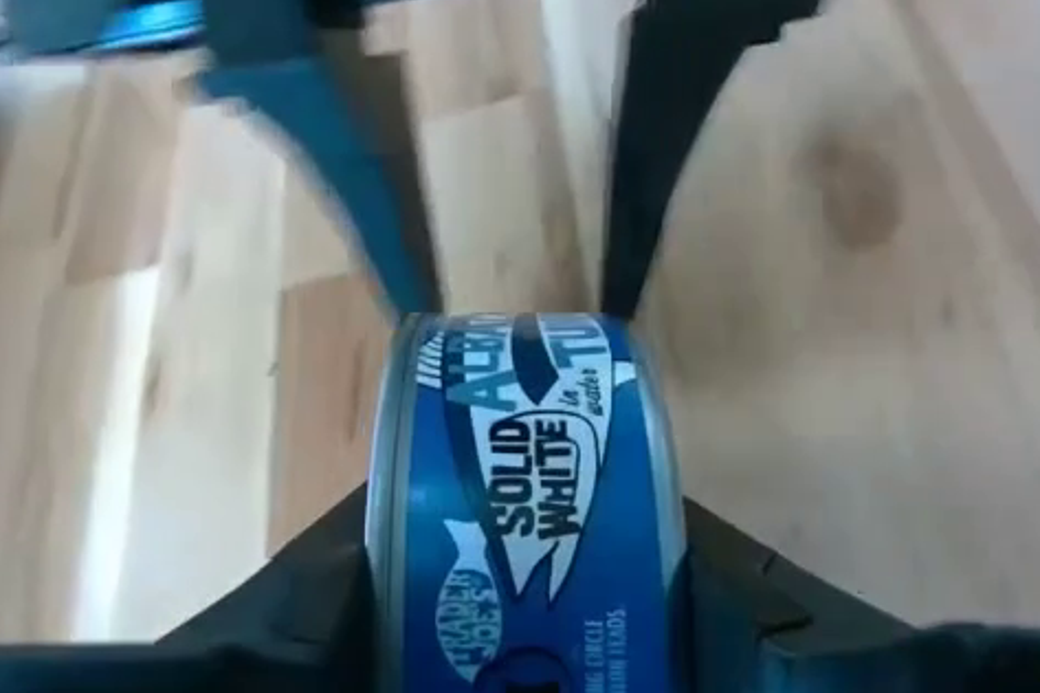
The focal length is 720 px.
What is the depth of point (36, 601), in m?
0.18
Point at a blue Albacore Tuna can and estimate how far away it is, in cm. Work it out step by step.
Location: (526, 524)
Endpoints: (368, 542), (684, 542)
Size in the image = 684 − 368 = 316 px
Actual size ≈ 3.5 cm
Depth = focal length × actual size / size in the image = 720 × 3.5 / 316 = 8.0 cm
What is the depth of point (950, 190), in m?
0.15
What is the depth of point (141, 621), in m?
0.17
